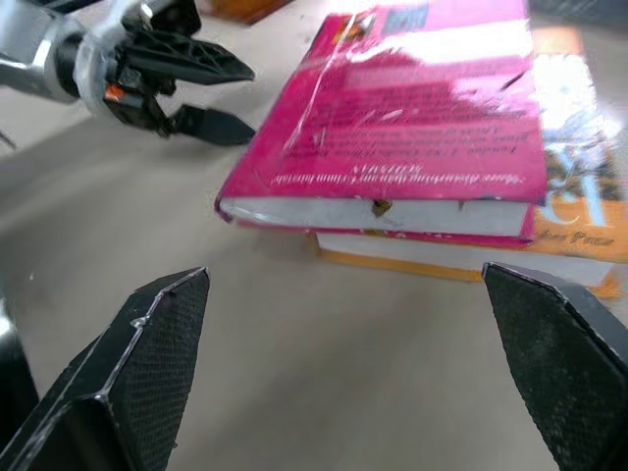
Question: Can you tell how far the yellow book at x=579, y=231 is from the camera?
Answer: 0.176 metres.

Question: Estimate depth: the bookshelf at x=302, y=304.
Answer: No bookshelf in view.

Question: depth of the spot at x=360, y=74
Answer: 0.251 metres.

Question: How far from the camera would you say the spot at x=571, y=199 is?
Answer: 0.184 metres.

